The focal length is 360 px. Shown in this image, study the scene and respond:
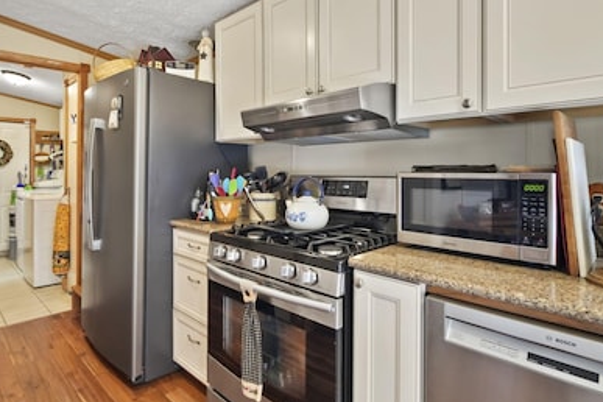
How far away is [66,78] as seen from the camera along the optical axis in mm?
3132

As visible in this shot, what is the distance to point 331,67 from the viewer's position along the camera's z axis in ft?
5.46

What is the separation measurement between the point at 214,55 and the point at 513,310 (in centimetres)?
217

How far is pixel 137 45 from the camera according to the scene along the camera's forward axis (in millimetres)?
2855

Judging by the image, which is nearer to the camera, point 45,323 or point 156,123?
point 156,123

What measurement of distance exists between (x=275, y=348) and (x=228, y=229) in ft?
1.97

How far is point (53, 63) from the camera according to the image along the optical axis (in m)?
2.75

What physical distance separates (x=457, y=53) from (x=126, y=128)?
1663mm

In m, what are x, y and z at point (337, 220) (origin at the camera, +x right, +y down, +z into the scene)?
(0.18, 0.09, 2.01)

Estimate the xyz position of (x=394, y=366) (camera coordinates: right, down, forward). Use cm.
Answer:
(28, 50, 120)

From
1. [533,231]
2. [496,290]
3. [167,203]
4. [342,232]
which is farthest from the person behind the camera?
[167,203]

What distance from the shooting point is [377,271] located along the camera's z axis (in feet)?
3.97

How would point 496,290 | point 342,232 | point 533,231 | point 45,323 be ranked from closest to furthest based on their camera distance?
point 496,290, point 533,231, point 342,232, point 45,323

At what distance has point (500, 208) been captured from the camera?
127cm

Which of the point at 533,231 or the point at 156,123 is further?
the point at 156,123

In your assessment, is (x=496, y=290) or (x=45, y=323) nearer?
(x=496, y=290)

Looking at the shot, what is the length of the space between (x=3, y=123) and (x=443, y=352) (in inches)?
245

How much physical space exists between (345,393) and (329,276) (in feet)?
1.29

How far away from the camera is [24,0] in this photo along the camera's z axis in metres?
2.26

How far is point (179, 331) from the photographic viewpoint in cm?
210

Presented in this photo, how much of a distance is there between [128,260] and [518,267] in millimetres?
1823

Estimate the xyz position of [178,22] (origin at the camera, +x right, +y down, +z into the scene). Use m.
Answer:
(-0.86, -1.25, 2.37)

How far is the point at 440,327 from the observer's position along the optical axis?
111cm
